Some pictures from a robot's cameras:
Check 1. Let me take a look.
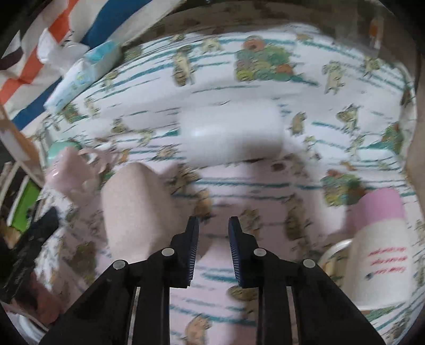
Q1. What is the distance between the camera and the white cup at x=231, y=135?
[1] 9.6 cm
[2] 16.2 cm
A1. [2]

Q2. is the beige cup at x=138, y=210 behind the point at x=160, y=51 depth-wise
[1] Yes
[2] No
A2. [2]

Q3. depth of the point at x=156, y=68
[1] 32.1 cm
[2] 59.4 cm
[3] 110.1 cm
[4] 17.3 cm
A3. [4]

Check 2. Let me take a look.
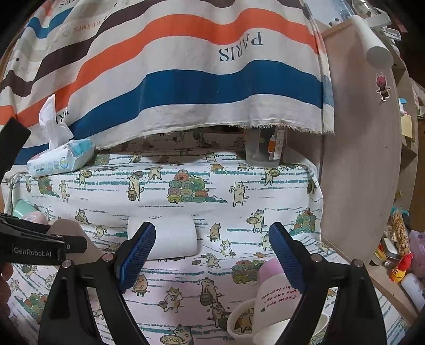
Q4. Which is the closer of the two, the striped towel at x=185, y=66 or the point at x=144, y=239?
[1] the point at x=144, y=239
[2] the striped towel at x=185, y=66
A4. [1]

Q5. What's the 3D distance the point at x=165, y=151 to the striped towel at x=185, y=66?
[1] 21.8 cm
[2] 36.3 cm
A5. [1]

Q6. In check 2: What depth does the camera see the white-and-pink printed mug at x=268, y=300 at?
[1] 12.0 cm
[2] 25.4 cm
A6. [1]

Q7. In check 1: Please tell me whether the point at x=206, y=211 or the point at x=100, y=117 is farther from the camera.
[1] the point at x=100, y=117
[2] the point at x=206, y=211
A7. [1]

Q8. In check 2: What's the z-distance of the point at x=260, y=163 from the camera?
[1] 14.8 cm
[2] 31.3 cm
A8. [2]

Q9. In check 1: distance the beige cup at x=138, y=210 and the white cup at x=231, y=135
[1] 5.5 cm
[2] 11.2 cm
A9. [2]

